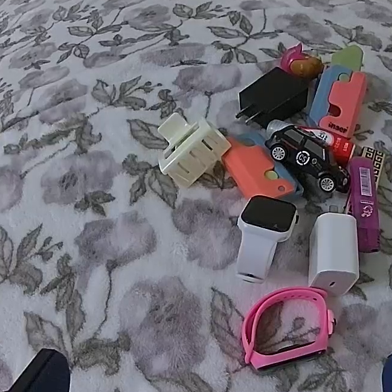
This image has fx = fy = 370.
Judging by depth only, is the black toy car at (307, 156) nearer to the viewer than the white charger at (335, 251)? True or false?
False
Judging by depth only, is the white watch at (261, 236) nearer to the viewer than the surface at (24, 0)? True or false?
True
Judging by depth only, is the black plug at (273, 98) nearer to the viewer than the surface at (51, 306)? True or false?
False
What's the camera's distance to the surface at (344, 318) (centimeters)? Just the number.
22.9
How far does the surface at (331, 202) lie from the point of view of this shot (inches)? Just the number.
11.1
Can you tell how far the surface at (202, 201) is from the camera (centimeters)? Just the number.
29.3
